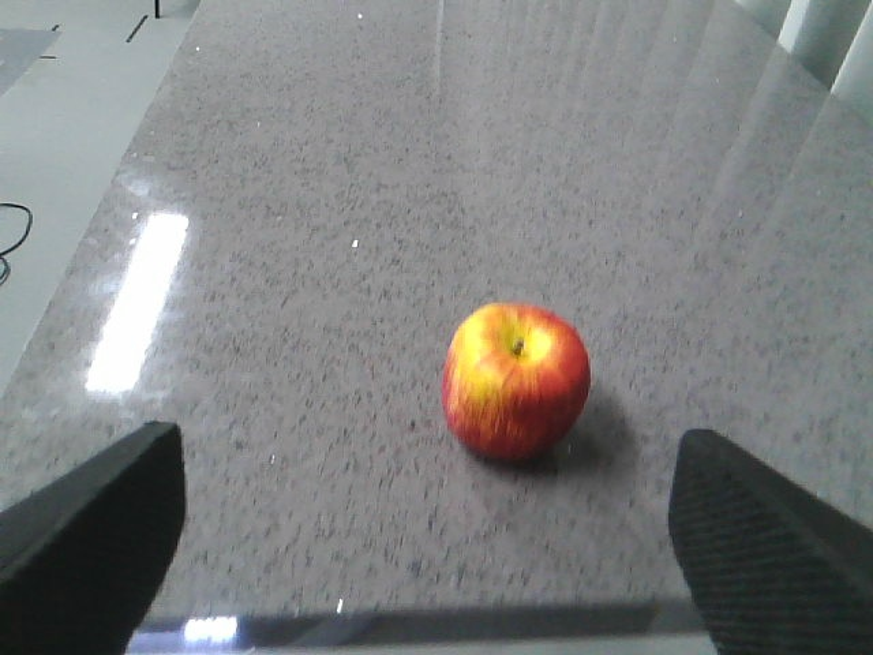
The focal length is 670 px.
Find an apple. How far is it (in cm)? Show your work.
Location: (516, 374)
Edges: (496, 458), (534, 305)
Size in pixels = sqrt((534 - 496)^2 + (458 - 305)^2) = 158 px
True size: about 7.7 cm
Depth = focal length * true size / size in pixels = 670 * 7.7 / 158 = 32.7 cm
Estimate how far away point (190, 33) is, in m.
0.717
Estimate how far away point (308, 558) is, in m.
0.302
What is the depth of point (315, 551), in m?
0.304
